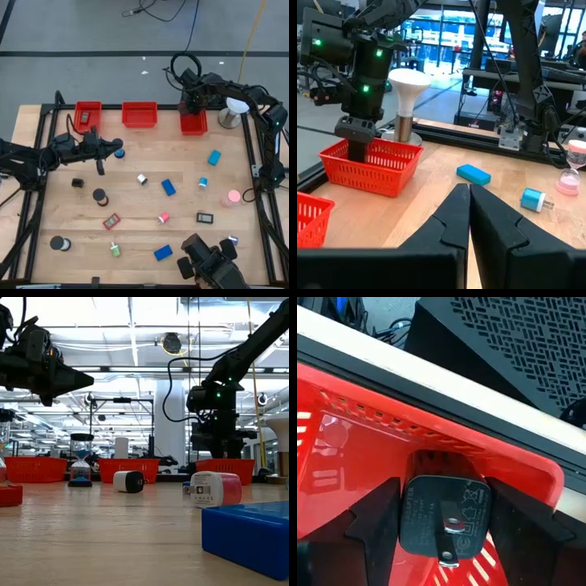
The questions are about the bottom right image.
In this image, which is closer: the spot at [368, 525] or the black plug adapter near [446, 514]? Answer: The spot at [368, 525] is nearer the lens.
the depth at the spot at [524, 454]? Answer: Approximately 9.0 cm.
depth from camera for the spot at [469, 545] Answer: Its depth is about 9.5 cm.
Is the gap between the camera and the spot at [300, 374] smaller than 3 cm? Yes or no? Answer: no
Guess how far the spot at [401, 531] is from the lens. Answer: Roughly 9.2 cm.
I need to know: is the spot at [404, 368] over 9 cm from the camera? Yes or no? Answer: yes
